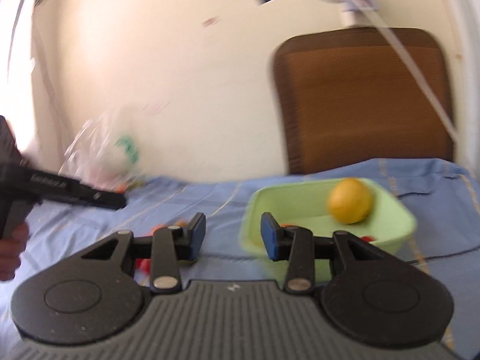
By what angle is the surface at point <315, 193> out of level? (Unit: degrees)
70°
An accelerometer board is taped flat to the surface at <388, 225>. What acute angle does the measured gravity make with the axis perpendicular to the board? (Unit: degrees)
76°
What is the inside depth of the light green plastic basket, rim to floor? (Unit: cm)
5.2 cm
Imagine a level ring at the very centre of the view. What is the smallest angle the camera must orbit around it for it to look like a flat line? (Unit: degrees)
17°
